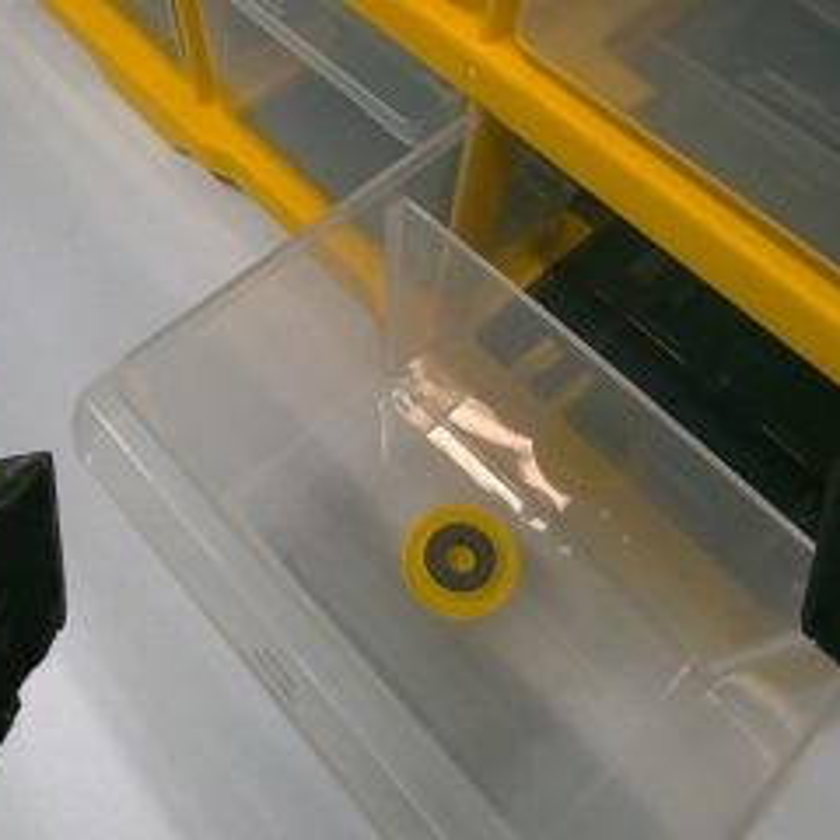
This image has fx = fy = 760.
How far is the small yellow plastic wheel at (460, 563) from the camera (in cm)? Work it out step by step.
Real size: about 2.9 cm
Edges: (460, 505), (460, 617)
Apparent size = 617 - 505 = 112 px
Depth = focal length * real size / apparent size = 760 * 2.9 / 112 = 19.7 cm
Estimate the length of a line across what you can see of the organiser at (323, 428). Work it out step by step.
Real size: about 8.2 cm
Edges: (287, 710), (660, 414)
Apparent size = sqrt((660 - 287)^2 + (710 - 414)^2) = 476 px
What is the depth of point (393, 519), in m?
0.227
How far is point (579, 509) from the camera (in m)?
0.210
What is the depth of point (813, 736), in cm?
20.2
